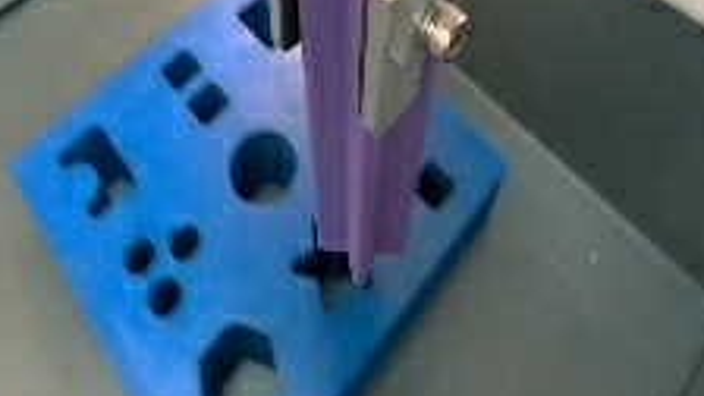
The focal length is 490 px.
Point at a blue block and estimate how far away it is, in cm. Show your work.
Location: (174, 202)
Edge pixels: (58, 121), (375, 363)
Apparent size = √((375 - 58)² + (363 - 121)²) = 399 px
Actual size ≈ 23.6 cm
Distance = focal length · actual size / apparent size = 490 · 23.6 / 399 = 29.0 cm
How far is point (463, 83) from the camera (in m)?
0.394
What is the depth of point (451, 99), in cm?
38.8
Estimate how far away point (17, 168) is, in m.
0.312
